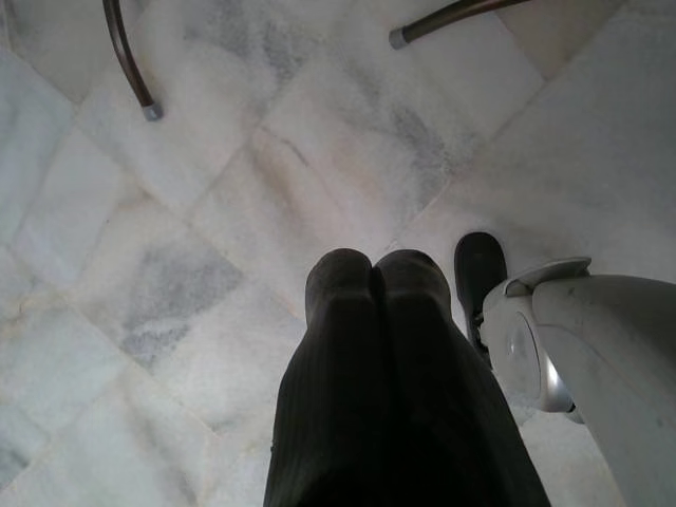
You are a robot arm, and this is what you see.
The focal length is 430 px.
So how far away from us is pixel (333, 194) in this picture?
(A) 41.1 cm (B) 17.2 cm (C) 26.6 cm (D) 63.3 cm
(D) 63.3 cm
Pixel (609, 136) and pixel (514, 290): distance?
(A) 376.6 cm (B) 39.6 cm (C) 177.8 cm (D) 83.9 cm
(B) 39.6 cm
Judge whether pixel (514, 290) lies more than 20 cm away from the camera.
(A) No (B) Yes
(B) Yes
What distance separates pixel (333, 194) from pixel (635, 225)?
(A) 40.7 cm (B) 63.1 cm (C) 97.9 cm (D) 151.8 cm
(A) 40.7 cm
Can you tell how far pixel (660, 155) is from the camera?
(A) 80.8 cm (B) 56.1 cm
(B) 56.1 cm
